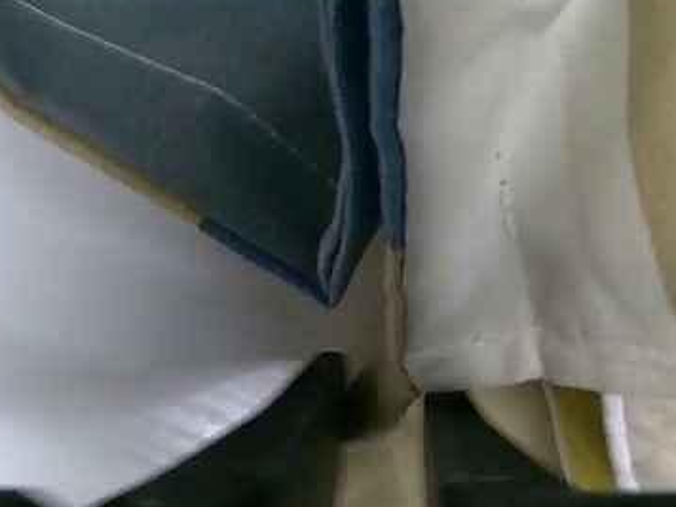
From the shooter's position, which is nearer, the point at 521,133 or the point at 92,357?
the point at 521,133

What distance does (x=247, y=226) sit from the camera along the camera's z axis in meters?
0.13

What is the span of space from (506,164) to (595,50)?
19 millimetres

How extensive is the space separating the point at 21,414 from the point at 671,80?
0.12m

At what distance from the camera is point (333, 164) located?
0.13 meters

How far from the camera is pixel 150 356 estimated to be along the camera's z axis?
0.14 m

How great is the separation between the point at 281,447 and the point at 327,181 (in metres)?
0.05

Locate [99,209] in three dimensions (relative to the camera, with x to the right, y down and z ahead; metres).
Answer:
(-0.041, -0.007, 0.133)

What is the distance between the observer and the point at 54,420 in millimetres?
139

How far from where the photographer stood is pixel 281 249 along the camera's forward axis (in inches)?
5.07

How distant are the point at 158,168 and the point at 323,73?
0.101 feet

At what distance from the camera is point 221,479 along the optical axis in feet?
0.28

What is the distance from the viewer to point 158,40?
0.12 metres

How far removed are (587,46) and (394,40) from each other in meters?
0.03

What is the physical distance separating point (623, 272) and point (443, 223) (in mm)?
25

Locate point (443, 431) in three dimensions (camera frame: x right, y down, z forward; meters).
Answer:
(0.015, 0.025, 0.102)

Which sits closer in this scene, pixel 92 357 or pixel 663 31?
pixel 663 31

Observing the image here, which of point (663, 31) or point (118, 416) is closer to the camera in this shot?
point (663, 31)

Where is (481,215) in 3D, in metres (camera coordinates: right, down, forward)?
(0.020, -0.005, 0.102)

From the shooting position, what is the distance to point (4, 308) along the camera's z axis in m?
0.13

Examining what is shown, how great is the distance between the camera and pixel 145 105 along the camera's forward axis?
0.12 m
